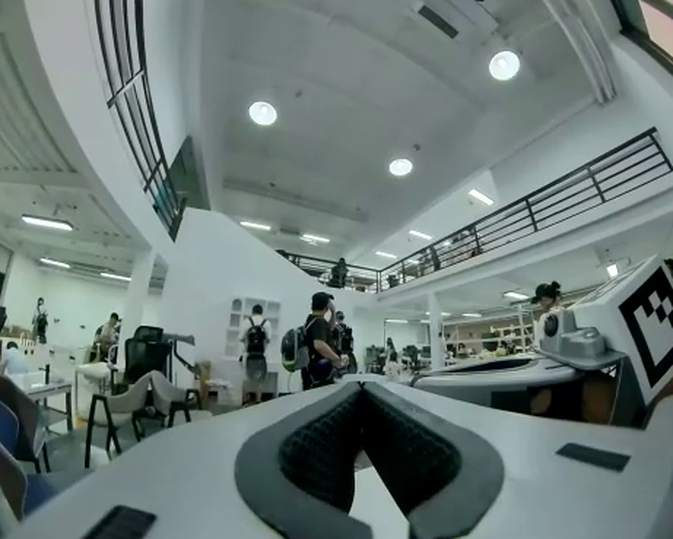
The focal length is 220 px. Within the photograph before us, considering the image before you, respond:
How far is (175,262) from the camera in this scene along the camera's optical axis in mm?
4332

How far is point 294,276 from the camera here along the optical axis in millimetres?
5330

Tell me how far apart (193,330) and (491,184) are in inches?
362.95

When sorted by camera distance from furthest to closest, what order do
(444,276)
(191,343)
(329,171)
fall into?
1. (329,171)
2. (444,276)
3. (191,343)

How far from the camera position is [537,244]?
3.274 meters

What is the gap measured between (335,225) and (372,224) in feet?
5.836

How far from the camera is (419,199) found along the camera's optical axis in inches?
301.52

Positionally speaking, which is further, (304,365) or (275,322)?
(275,322)

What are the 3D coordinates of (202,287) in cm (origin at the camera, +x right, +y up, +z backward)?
(-284.8, -35.7, -437.0)

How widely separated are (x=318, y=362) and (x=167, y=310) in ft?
11.993

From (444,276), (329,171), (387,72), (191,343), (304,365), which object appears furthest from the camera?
(329,171)

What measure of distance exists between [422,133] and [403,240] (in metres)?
5.747

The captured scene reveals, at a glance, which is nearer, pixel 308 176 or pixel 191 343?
pixel 191 343

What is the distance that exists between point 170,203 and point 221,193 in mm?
4129

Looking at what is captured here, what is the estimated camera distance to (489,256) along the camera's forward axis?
4.239 metres

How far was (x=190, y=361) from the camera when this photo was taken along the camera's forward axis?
296.1 cm

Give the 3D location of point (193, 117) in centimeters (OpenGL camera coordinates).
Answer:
(-325.8, 336.6, -400.7)

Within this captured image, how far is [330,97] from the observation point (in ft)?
15.159

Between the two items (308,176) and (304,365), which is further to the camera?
(308,176)

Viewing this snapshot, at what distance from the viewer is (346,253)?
1214.1 centimetres

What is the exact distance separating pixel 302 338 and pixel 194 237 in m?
3.903

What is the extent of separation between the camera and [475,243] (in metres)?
5.288

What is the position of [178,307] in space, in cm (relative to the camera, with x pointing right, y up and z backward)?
(-323.9, -75.3, -406.1)
